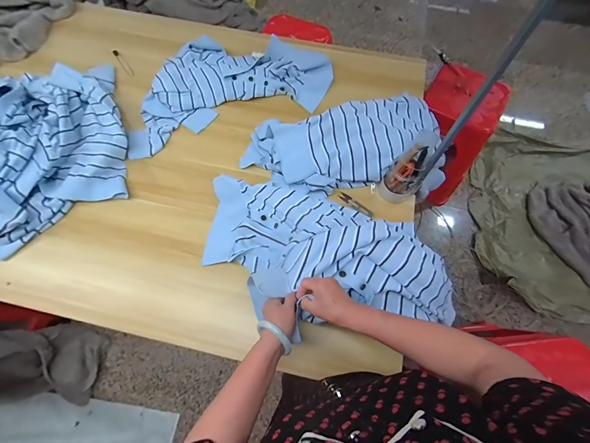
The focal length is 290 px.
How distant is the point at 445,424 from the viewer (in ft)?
0.741

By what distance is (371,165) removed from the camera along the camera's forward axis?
0.726 m

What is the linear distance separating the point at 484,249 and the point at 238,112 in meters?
1.363

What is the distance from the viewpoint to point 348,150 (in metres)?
0.729

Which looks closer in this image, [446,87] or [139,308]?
[139,308]

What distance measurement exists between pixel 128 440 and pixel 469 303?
1.586 m

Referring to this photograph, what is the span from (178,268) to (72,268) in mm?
247

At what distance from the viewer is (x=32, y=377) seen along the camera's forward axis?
1164 mm

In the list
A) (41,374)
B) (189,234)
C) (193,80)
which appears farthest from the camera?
(41,374)

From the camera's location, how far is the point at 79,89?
31.85 inches

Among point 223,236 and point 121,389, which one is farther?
point 121,389

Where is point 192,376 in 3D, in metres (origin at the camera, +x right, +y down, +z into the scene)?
(-0.452, 0.686, 1.295)

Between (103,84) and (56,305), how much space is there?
0.632 metres

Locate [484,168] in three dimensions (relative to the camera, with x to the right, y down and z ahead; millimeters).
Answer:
(1091, -305, 1652)

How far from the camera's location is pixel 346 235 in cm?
62.0

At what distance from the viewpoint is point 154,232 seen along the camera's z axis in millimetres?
743

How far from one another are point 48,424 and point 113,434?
286 millimetres

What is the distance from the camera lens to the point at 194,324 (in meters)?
0.676

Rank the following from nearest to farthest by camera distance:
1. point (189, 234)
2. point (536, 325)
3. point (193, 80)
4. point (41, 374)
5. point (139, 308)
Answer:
point (139, 308), point (189, 234), point (193, 80), point (41, 374), point (536, 325)

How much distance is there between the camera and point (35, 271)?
2.289ft

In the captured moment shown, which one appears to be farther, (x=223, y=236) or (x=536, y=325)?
(x=536, y=325)

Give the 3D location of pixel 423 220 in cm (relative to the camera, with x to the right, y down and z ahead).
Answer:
(67.9, -0.4, 152.3)

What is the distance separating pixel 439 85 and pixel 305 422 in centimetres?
134.1
